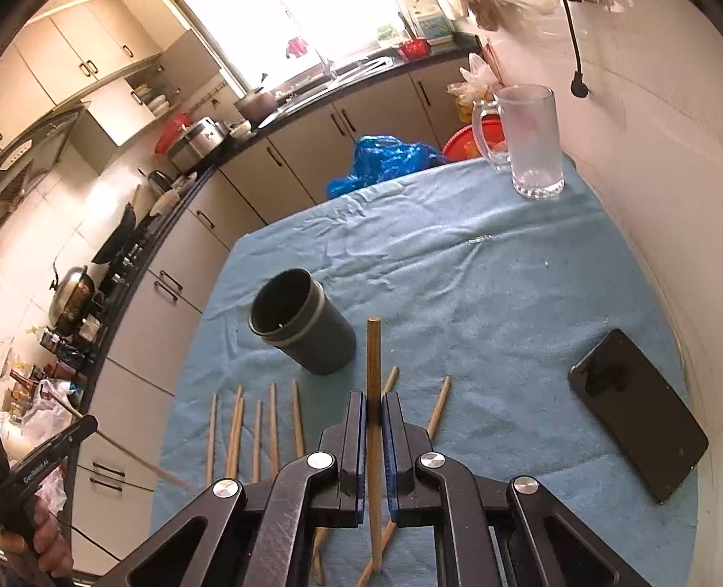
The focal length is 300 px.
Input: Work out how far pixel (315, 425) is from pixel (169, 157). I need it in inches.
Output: Around 68.1 inches.
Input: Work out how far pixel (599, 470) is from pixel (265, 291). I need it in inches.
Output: Around 14.5 inches.
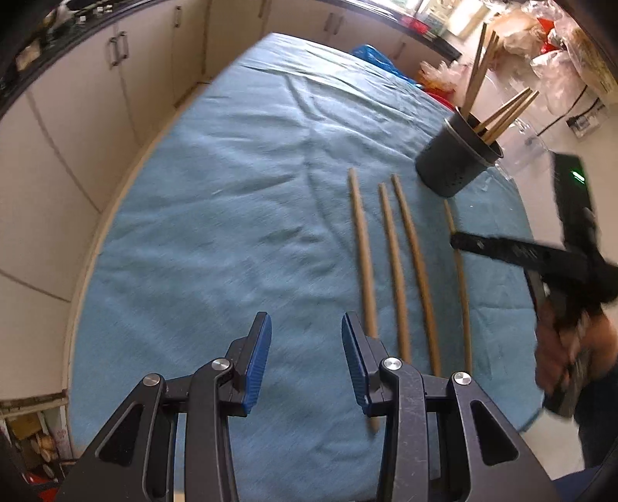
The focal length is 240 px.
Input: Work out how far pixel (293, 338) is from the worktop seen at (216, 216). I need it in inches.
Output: Around 4.2 inches.
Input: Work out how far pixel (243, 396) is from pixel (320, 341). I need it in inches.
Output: Around 4.0 inches.
